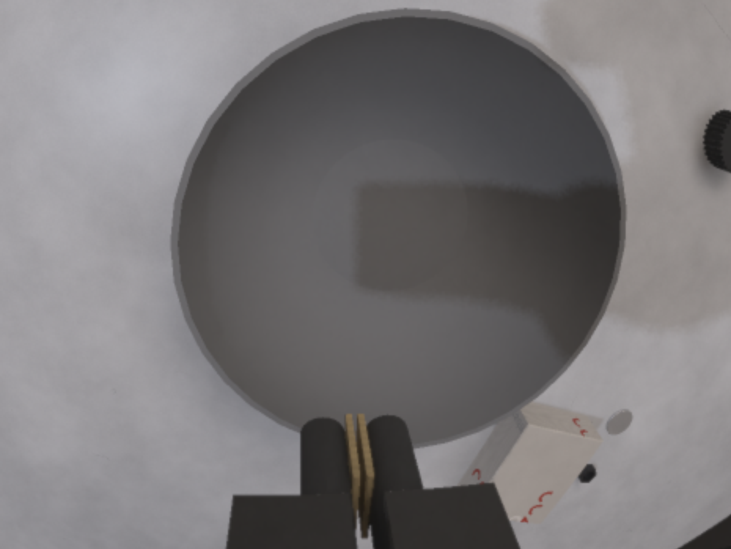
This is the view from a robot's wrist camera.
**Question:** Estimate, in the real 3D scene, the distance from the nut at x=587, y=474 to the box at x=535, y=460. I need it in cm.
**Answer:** 8.7 centimetres

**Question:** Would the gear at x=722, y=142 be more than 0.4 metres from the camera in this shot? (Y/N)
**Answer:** N

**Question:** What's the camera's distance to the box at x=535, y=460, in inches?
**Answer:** 12.2 inches

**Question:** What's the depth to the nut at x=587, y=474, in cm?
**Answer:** 36.2 centimetres

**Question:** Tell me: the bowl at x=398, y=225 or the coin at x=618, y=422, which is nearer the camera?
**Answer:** The bowl

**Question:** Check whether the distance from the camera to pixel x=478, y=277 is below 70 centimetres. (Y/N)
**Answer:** Y

